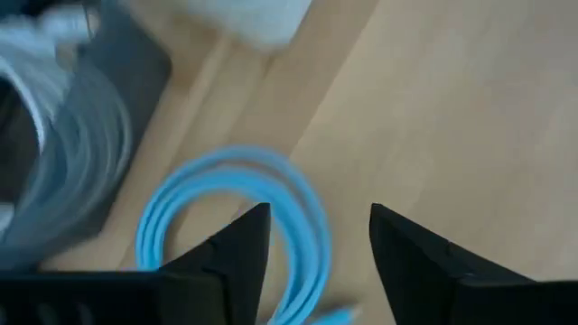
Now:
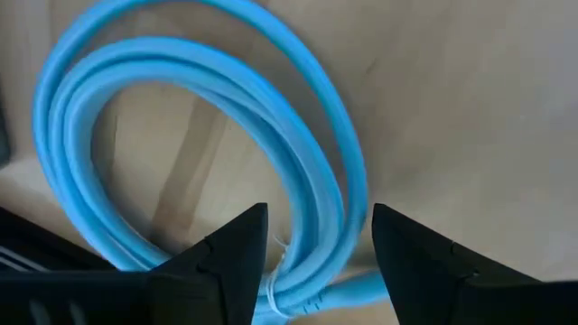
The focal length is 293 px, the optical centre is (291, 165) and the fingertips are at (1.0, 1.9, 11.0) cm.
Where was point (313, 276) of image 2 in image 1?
[299, 310]
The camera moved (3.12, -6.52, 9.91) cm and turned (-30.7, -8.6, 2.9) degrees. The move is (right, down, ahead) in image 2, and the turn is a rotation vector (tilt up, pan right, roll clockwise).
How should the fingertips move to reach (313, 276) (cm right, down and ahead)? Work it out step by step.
Match in image 1: (299, 310)
Lens distortion: small
Without the rotation = (299, 310) rotated by (30.7, 8.6, -2.9) degrees = (344, 142)
Shift in y = 142 - 276 = -134 px
Pixels from centre = 142 - 165 = -23 px
Depth = (focal length * move down - pixels from centre * move ahead) / shift = (293 * (-6.52) - (-23) * 9.91) / (-134) = (-1910.36 - (-227.93)) / (-134) = -1682.43 / (-134) = 12.6 cm
Right of the camera = (x - centre x) * depth / focal length = (313 - 291) * 12.6 / 293 = 0.9 cm
Down from the camera = (y - centre y) * depth / focal length = (276 - 165) * 12.6 / 293 = 4.8 cm
From the fingertips = (right, down, depth) - fingertips = (0.9, 4.8, 12.6) - (1.0, 1.9, 11.0) = (-0.1, 2.9, 1.6) cm
Is that point where the fingertips would close? no
